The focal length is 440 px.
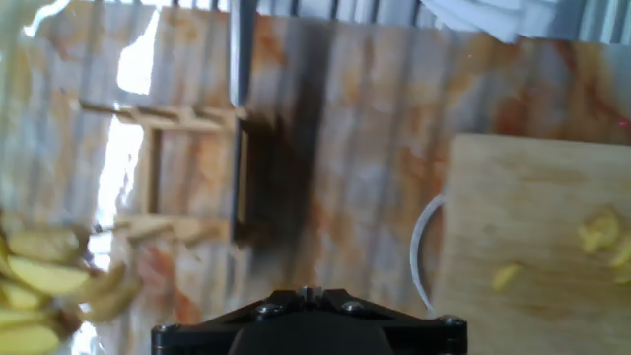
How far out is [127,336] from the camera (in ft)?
1.548

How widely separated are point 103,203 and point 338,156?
0.251 metres

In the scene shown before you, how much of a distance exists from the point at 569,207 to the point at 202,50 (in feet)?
1.269

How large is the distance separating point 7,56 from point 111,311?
286mm

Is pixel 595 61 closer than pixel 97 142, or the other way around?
pixel 595 61

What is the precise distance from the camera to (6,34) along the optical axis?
462 mm

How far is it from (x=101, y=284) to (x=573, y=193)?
1.565ft

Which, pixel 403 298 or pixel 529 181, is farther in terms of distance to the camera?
pixel 403 298

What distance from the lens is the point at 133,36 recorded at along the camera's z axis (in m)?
0.455

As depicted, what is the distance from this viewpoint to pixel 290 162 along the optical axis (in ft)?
1.485

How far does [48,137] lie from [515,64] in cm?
47.7

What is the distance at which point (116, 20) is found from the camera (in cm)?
45.6

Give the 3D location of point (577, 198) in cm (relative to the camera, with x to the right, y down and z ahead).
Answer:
(24.2, 2.4, 41.9)

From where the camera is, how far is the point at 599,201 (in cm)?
41.8

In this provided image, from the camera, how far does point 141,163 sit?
462mm

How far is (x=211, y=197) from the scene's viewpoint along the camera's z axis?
45.9cm

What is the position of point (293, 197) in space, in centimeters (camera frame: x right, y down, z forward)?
(-2.6, 2.5, 45.4)

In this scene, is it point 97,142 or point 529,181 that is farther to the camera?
point 97,142

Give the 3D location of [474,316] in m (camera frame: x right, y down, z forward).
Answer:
(0.151, 0.138, 0.433)

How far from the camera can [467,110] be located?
43.9 cm

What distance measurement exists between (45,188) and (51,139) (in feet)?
0.171
